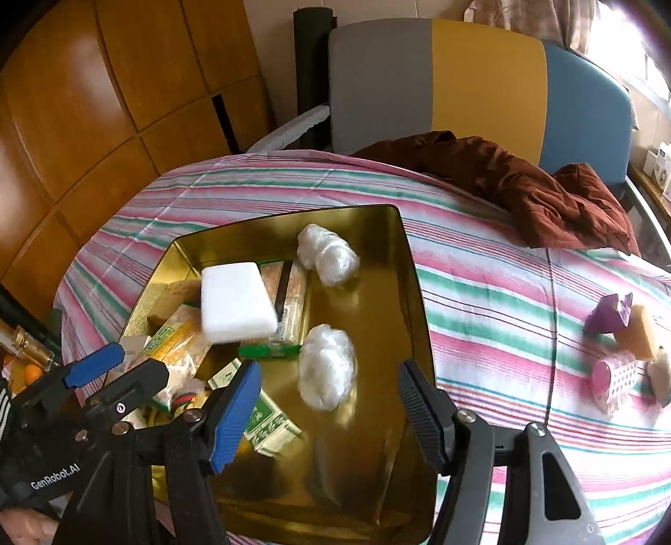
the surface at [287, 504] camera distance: 13.3 cm
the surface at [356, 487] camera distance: 13.9 cm
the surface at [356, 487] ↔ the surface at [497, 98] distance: 93.9 cm
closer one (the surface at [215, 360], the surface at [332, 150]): the surface at [215, 360]
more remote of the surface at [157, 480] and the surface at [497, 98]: the surface at [497, 98]
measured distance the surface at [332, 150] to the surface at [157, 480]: 106.9 cm
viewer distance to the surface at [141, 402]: 9.5 cm
